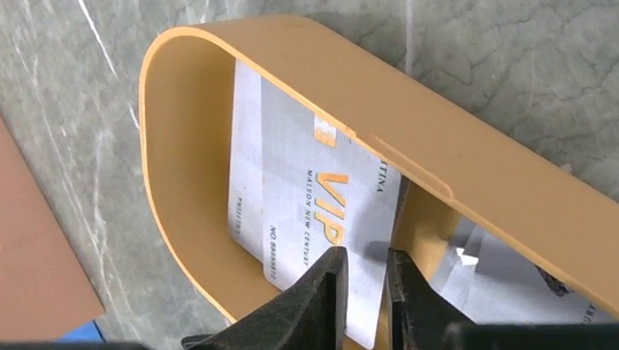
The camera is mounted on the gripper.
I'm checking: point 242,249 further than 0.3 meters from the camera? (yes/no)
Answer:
No.
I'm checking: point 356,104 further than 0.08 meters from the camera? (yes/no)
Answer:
Yes.
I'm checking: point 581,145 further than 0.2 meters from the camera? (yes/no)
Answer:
No.
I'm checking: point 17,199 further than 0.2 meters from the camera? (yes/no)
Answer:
Yes.
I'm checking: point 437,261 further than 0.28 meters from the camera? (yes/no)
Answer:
No.
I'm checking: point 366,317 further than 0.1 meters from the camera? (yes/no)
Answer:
Yes.
